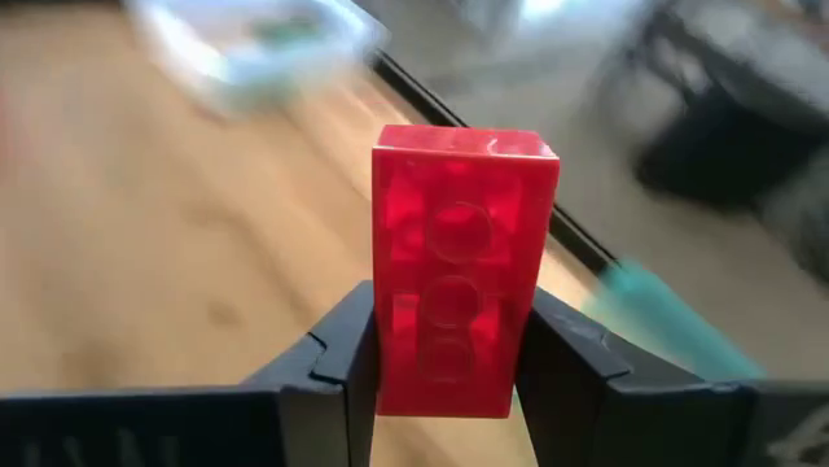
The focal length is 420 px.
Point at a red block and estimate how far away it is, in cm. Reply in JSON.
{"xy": [461, 265], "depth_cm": 8.1}
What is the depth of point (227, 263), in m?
0.278
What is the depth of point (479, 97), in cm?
221.4
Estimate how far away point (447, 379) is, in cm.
9.1
